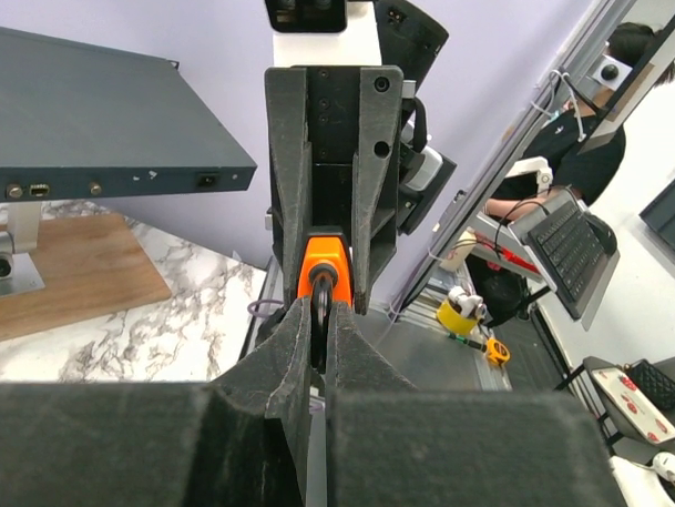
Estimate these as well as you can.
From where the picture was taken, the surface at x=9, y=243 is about 600 mm away.
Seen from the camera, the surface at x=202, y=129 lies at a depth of 583 mm.
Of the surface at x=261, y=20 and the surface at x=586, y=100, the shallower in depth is the surface at x=586, y=100.
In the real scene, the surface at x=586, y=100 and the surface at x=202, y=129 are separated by 494 mm, point to point.
